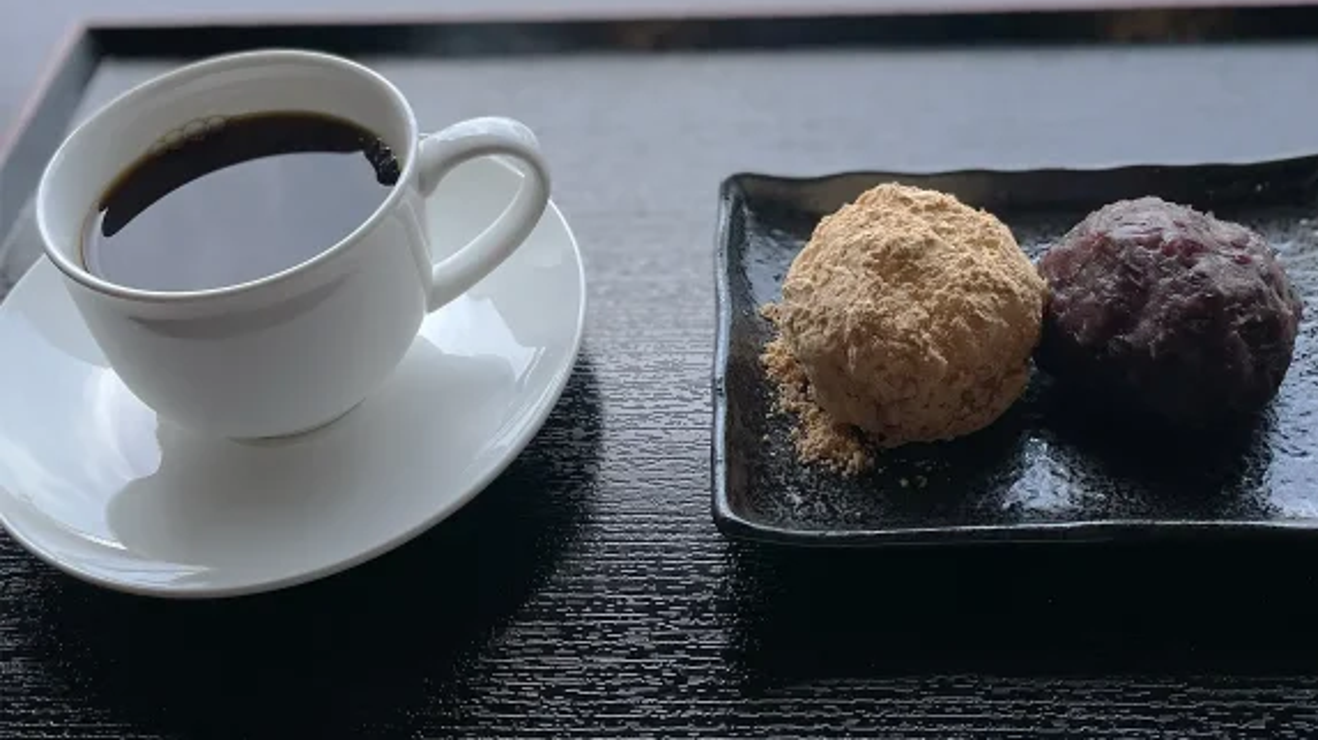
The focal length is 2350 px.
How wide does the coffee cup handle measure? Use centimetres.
2.8 cm
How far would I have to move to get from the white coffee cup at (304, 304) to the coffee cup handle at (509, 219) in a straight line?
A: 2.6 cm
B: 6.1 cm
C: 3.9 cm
B: 6.1 cm
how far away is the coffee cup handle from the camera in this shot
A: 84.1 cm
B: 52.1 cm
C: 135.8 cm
B: 52.1 cm
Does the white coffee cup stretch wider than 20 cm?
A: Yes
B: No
B: No
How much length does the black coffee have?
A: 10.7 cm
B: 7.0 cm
B: 7.0 cm
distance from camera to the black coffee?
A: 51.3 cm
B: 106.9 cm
A: 51.3 cm
